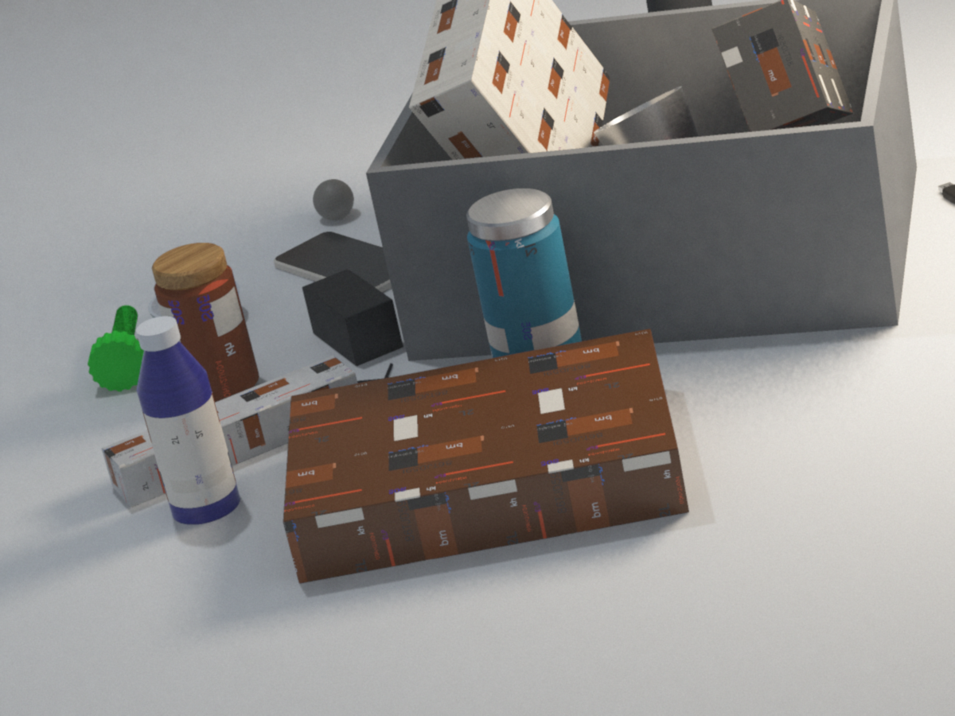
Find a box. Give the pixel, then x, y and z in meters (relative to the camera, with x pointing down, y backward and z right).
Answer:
(480, 457), at (0.070, -1.748, 0.002)

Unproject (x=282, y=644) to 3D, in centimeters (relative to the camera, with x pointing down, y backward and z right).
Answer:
(19.5, -167.8, -13.3)

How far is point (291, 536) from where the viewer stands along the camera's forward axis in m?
1.725

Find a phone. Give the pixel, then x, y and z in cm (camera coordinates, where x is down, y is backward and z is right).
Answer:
(336, 259), at (-8.8, -221.4, -12.7)

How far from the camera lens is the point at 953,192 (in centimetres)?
208.9

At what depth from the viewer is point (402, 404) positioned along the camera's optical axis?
1.842 metres

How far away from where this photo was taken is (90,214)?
8.027 ft

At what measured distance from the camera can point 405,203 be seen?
1.954 m

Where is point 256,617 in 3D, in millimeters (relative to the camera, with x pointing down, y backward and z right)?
(181, -1714, -154)

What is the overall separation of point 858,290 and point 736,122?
317 mm

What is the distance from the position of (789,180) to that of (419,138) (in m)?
0.345

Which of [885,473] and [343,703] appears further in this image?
[885,473]

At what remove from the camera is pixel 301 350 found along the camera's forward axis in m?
2.080

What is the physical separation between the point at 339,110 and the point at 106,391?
59.5 centimetres

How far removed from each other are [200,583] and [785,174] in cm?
53.9

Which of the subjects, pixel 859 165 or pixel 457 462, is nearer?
pixel 457 462

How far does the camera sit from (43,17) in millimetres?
3062

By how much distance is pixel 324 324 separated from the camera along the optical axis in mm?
2067
